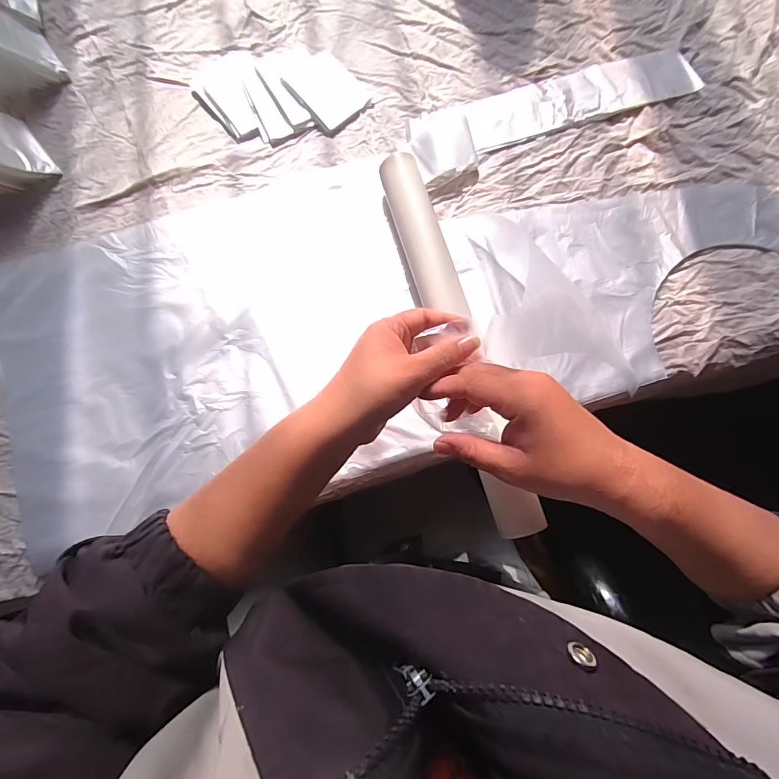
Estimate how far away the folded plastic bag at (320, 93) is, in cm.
43.7
